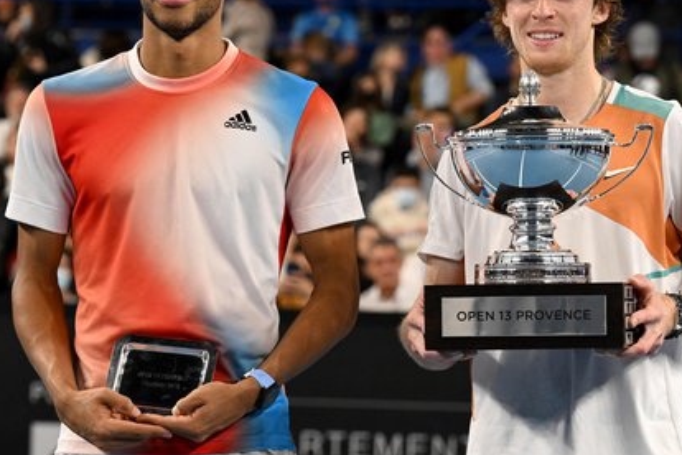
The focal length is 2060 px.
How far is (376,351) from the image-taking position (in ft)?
25.8

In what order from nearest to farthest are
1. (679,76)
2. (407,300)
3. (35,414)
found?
1. (35,414)
2. (407,300)
3. (679,76)

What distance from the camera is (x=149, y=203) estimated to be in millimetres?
4360

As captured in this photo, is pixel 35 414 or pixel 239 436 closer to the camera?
pixel 239 436

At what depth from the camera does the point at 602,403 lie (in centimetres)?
431

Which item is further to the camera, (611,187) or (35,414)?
(35,414)

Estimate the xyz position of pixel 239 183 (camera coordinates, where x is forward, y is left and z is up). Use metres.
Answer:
(4.38, 0.22, 0.09)

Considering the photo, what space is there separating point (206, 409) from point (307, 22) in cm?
1132

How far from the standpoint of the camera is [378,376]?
25.9 feet

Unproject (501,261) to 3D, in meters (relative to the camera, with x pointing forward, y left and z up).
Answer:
(4.19, -0.33, -0.07)

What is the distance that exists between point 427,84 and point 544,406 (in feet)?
31.3

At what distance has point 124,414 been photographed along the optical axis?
421 centimetres

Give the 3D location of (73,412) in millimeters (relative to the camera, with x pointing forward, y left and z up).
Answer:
(4258, 552, -382)

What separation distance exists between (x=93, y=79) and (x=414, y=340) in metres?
0.90

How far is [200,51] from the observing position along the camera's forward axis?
4.44 meters

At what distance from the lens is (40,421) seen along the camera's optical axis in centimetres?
802

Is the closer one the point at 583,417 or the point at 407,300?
the point at 583,417

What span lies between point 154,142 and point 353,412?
3.63m

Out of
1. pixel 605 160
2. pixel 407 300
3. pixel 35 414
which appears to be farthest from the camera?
pixel 407 300

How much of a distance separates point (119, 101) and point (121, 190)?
21 centimetres

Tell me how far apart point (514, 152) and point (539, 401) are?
1.82 feet

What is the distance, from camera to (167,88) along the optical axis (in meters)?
4.45

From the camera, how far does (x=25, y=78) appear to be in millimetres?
13575
